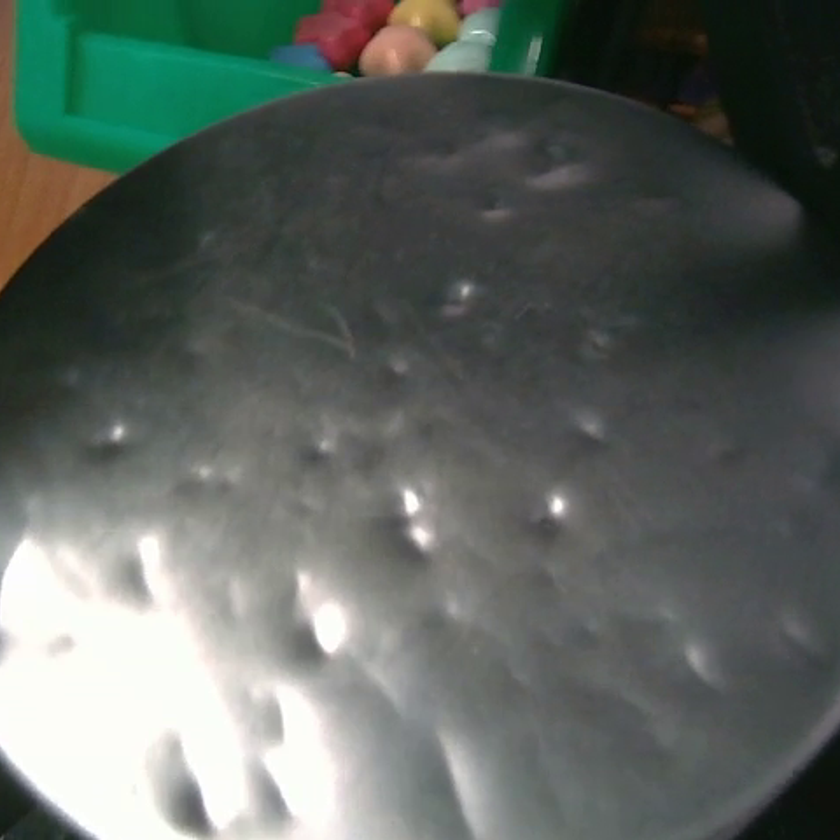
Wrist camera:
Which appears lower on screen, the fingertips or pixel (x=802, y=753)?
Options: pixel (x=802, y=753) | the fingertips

pixel (x=802, y=753)

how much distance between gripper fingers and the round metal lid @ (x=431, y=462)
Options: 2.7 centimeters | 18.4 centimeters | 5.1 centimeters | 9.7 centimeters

5.1 centimeters

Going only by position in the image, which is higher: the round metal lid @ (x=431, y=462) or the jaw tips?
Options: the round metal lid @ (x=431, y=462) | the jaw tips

the round metal lid @ (x=431, y=462)

